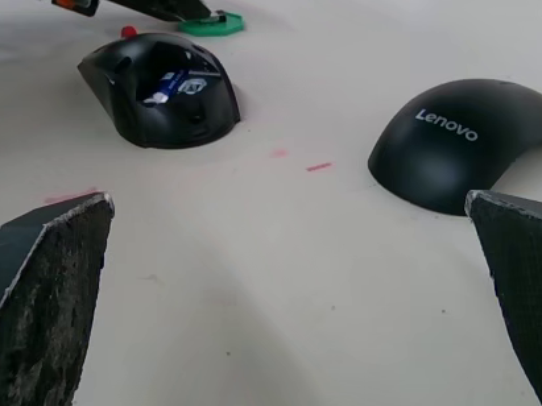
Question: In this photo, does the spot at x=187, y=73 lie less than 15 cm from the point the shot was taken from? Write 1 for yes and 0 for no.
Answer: 0

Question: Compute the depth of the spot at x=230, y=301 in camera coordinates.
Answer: That's 16.2 cm.

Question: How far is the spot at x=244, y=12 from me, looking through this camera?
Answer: Close to 41.0 cm.

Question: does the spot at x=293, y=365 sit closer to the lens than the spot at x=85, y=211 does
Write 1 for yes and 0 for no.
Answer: 0

